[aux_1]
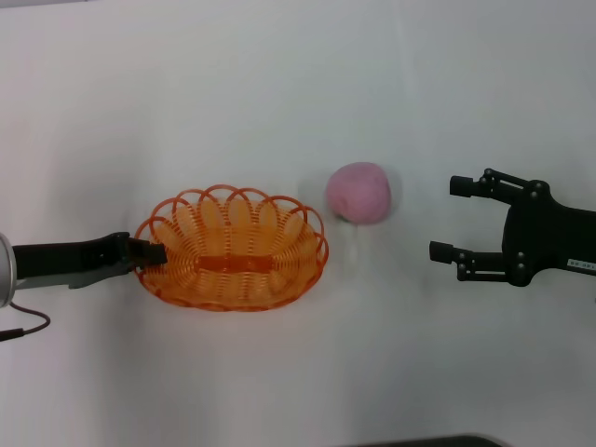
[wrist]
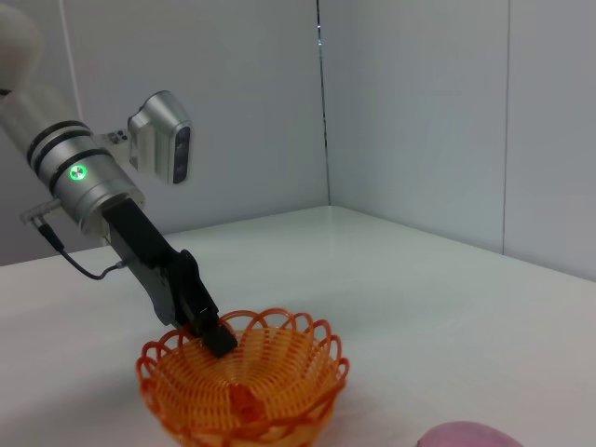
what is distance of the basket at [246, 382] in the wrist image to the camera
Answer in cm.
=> 39 cm
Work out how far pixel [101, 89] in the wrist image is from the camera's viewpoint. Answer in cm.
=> 82 cm
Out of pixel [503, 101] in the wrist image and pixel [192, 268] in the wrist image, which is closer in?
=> pixel [192, 268] in the wrist image
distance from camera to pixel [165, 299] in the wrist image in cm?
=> 40 cm
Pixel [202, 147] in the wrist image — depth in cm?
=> 90 cm
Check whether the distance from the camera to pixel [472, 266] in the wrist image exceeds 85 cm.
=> no
